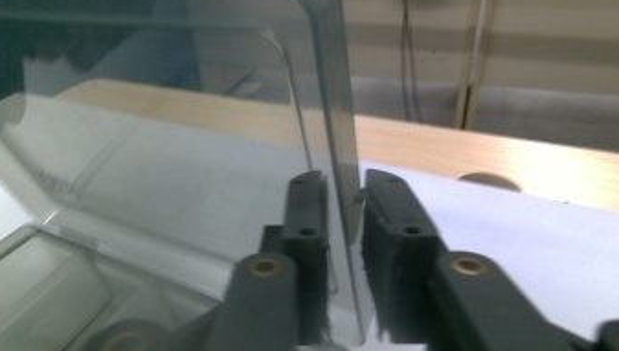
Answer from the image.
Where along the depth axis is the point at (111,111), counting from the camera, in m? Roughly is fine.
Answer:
Approximately 0.15 metres
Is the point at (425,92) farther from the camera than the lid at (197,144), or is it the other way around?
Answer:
The point at (425,92)
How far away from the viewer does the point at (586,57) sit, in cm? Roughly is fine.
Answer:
Approximately 122 centimetres
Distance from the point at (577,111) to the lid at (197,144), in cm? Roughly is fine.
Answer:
Approximately 166 centimetres
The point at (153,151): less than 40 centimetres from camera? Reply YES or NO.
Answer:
YES
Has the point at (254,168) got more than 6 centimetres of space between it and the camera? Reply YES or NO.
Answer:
YES
